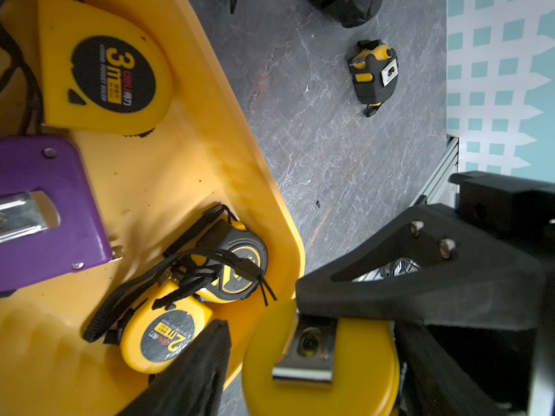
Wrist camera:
Across and up/down, how far is the yellow-orange storage box located at (x=260, y=188) from where the TCP is pointing, in millimetres? Leave out the unit. Count right and up as positive. -> -36, 16
left/right + up/down from the gripper's centerline to the black-yellow tape measure located at (x=373, y=76)
(in millimetres) Leave out the unit. Use signs: + is right and up. -> 80, 89
How far is the yellow tape measure located at (x=360, y=364) from my fingertips, in millimetres? Leave out the unit. -> 28
What distance separates the yellow-orange storage box located at (x=260, y=188) from the camera, in millimetres? Leave out the unit. -> 182
How far is the black-yellow tape measure located at (x=373, y=76) beyond where the jaws currently end, along the gripper axis, in millimetres? Leave out the unit. -> 245
